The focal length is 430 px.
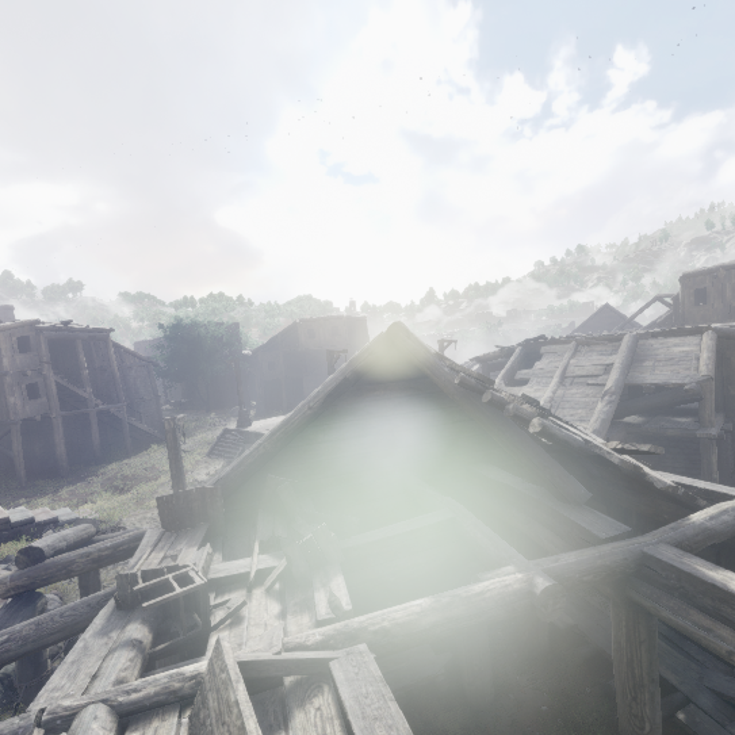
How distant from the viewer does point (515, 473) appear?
388 inches

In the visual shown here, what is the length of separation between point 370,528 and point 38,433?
2948 centimetres

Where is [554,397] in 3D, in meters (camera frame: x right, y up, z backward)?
(6.83, -1.13, -15.39)

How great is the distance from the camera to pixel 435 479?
9434mm

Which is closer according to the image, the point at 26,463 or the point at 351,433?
the point at 351,433

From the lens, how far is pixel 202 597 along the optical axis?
4750 millimetres

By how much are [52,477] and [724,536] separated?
3328 cm

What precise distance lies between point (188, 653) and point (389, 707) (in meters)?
6.84

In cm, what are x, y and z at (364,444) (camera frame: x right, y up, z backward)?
(-4, -163, -896)

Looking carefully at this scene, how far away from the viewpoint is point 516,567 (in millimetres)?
4956

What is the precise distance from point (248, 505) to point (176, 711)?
479 cm

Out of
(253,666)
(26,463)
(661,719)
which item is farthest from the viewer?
(26,463)

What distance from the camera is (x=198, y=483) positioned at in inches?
899

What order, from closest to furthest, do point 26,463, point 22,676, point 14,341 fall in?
point 22,676 < point 14,341 < point 26,463

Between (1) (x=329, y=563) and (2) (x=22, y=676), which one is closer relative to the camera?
(1) (x=329, y=563)

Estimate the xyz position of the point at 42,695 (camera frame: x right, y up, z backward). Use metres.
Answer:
(-2.83, -2.88, -3.83)

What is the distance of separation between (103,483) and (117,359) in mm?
12196

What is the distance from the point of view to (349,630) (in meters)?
4.22

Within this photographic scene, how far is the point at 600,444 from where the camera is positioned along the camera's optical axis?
18.8 ft

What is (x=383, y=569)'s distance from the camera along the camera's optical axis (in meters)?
6.32

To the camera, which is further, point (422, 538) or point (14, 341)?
point (14, 341)

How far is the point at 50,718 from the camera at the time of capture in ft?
11.6

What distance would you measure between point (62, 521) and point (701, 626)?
21.7 m
